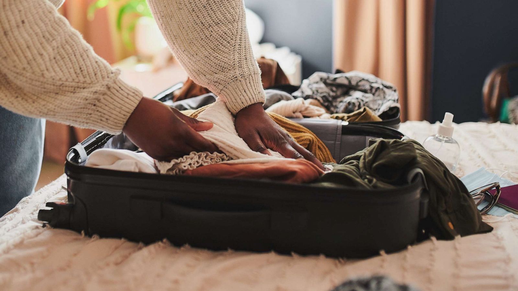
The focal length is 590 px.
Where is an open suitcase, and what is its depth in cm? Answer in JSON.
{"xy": [243, 205], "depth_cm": 94.6}
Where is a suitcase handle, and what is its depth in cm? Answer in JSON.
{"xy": [221, 216], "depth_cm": 94.1}
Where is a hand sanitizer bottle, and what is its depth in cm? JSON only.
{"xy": [444, 144], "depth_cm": 134.0}
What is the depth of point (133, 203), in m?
0.980
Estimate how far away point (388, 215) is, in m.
0.923
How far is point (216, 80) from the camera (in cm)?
121.1
